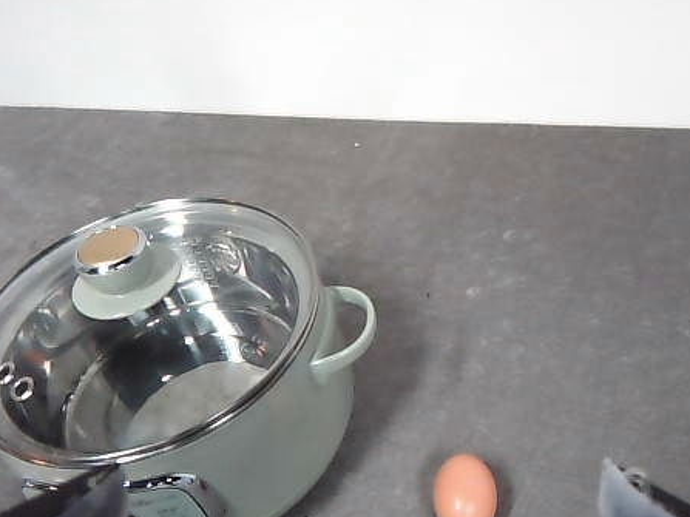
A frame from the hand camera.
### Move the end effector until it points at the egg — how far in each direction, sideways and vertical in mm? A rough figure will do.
56 right / 177 down

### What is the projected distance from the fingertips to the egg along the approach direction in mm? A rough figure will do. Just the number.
272

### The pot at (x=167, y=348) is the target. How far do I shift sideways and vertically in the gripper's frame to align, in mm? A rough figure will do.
165 left / 126 down

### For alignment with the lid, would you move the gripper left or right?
left

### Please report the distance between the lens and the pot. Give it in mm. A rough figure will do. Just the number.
546

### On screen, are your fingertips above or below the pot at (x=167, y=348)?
below

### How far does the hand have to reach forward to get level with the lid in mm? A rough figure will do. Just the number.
384

